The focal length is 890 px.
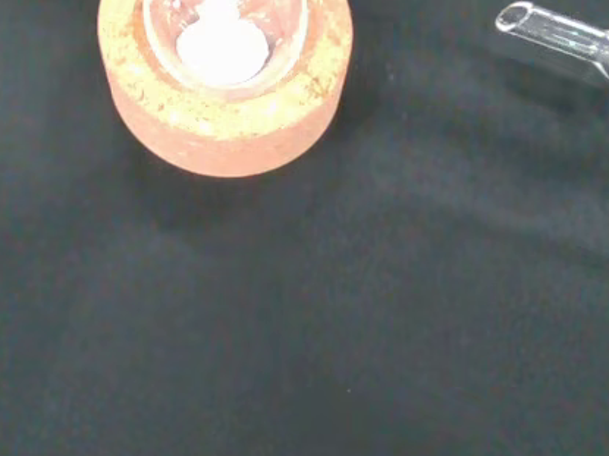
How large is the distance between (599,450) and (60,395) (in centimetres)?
16.3

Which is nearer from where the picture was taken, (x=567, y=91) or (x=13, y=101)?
(x=13, y=101)

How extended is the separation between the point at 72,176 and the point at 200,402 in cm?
8.4

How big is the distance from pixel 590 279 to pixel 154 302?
0.462ft

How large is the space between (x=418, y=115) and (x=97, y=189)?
111 millimetres

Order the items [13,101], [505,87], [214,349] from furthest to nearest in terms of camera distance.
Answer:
[505,87] > [13,101] > [214,349]

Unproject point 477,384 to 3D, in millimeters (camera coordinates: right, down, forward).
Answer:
(54, 49, 276)

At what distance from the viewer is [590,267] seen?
29.5 cm

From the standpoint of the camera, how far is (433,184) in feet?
0.986

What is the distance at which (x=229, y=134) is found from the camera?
0.271 metres

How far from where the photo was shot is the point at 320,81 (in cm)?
27.8

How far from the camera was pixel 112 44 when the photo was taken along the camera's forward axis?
0.275 metres

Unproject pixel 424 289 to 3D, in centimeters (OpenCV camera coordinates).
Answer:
(3.9, 2.0, 28.6)

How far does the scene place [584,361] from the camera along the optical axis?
28.3 cm

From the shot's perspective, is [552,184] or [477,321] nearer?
[477,321]

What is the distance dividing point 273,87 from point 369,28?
6.1cm

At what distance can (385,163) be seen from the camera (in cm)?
30.1

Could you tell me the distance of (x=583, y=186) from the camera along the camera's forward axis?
306mm

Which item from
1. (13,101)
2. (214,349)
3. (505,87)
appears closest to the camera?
(214,349)

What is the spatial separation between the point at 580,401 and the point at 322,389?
81 millimetres

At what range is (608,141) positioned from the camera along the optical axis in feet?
1.027

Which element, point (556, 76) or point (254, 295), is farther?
point (556, 76)

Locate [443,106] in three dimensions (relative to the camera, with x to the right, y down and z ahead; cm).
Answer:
(4.8, -4.2, 31.2)
